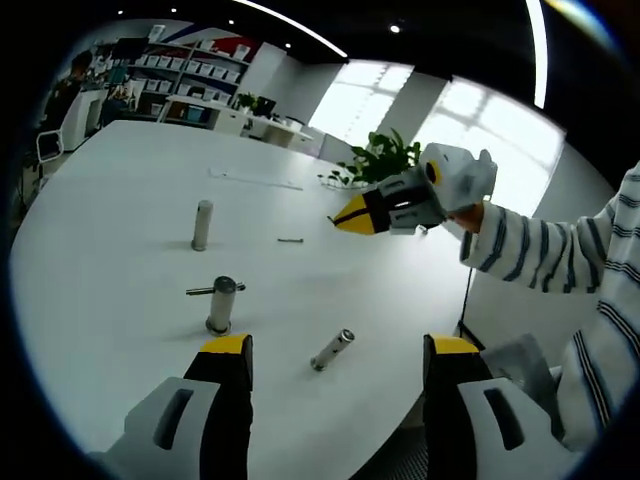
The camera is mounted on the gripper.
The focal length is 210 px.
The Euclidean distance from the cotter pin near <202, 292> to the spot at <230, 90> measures 5397 millimetres.
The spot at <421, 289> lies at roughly 469 millimetres from the camera.
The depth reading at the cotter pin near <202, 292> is 134 millimetres.
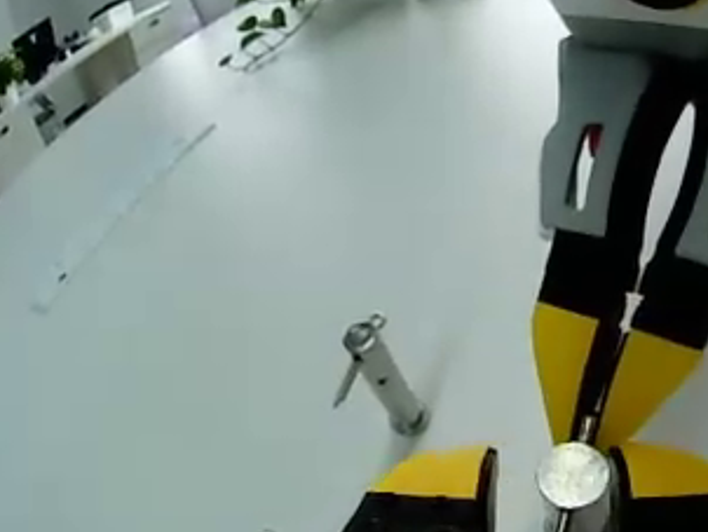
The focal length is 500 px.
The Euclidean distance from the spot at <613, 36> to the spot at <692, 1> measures 36 millimetres.
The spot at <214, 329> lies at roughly 304 millimetres from the camera.
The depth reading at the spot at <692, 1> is 77 millimetres.
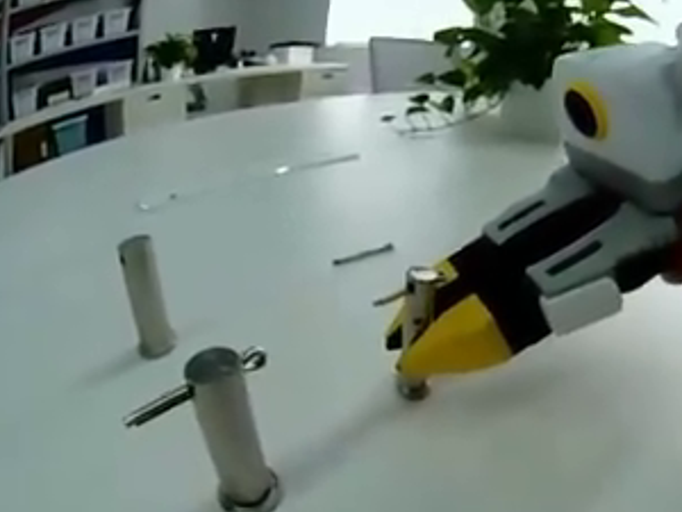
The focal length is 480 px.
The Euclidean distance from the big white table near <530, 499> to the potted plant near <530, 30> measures 838 millimetres.
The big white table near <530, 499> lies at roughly 159 millimetres from the camera.
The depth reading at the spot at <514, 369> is 234 millimetres.
